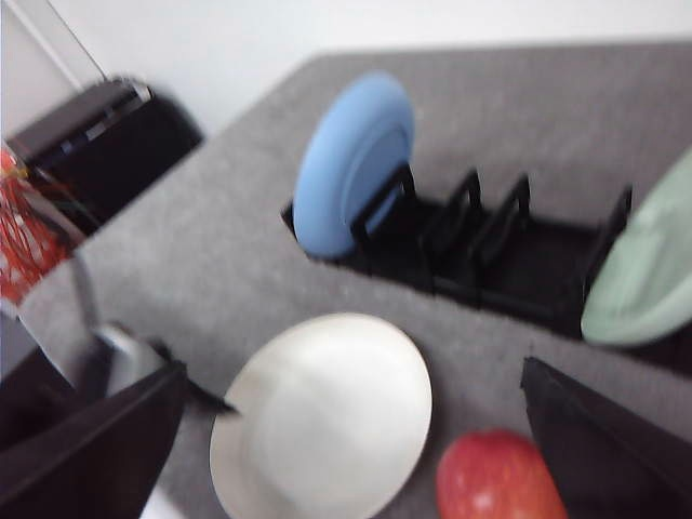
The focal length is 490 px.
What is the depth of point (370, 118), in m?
0.44
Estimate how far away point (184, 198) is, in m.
0.83
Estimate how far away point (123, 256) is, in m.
0.76
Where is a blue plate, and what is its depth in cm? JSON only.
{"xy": [361, 141], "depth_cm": 43.6}
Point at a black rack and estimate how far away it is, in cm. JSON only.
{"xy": [520, 264], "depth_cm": 46.6}
